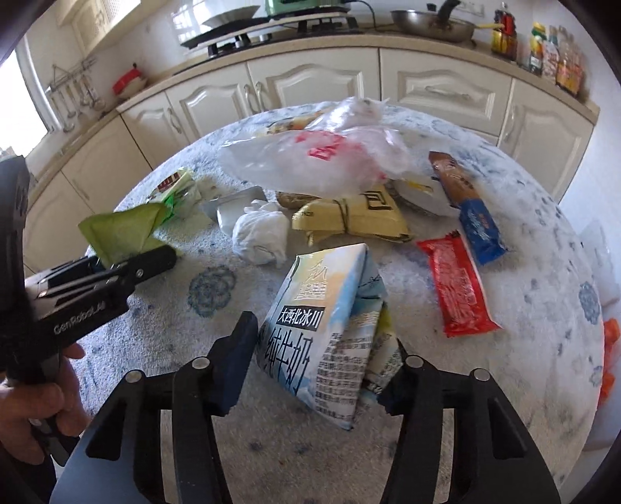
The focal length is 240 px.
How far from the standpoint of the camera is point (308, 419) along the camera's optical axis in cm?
9.8

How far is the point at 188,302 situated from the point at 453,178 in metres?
0.216

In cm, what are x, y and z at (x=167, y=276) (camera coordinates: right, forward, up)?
(-10.7, 16.5, -1.6)

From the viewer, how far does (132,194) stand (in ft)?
0.857

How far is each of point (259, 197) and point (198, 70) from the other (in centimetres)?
78.8

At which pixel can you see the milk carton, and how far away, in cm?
(330, 341), 7.9 cm

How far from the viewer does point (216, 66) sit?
1.833 ft

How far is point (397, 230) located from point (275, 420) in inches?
5.06

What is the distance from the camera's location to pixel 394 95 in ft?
1.747

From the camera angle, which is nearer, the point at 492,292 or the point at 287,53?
the point at 492,292

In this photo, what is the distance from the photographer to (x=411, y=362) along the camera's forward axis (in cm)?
7.5

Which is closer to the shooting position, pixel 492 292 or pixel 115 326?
pixel 492 292

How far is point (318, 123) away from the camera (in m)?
0.137

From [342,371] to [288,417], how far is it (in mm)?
55

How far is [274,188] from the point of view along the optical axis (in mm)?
118

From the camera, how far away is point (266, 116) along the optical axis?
30.0 cm

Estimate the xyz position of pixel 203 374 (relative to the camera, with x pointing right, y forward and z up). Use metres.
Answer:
(-0.034, 0.069, -0.040)

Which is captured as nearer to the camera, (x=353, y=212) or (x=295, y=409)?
(x=295, y=409)
